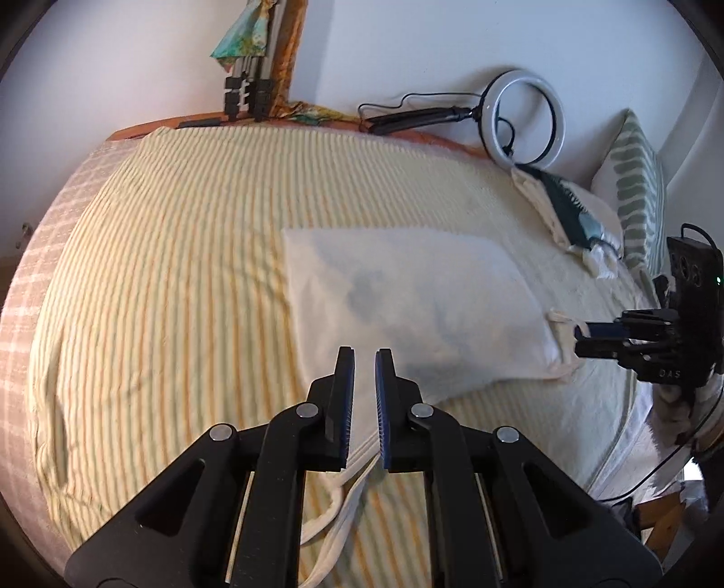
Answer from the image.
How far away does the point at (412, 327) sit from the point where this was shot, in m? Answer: 0.174
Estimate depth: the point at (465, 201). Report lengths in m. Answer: 0.345
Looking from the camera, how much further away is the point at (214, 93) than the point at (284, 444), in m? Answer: 0.274
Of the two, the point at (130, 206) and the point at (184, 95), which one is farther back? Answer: point at (184, 95)
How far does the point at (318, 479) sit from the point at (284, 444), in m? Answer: 0.094
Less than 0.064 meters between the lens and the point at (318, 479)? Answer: Nope.
